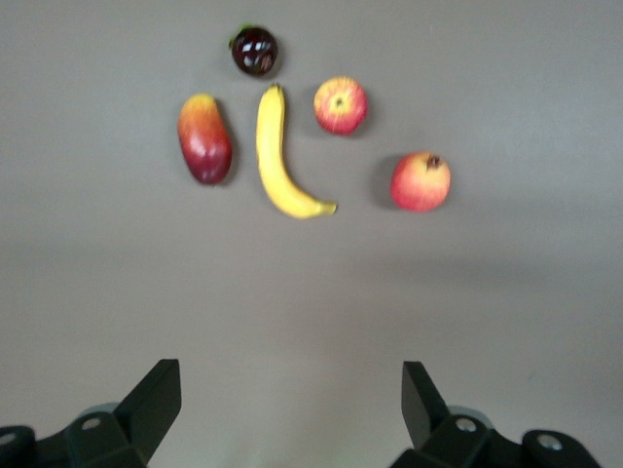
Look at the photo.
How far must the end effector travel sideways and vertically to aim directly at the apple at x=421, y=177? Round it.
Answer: 14 centimeters to the right, 11 centimeters up.
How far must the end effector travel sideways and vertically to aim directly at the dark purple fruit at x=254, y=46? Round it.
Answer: 7 centimeters to the left, 28 centimeters up.
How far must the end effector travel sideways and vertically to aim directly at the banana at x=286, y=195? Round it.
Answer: 3 centimeters to the left, 9 centimeters up.
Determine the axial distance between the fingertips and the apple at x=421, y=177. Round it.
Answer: 32 centimeters.
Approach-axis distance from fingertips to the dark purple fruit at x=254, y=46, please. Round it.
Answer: 33 centimeters.
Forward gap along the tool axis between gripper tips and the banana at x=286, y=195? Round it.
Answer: 37 centimeters.
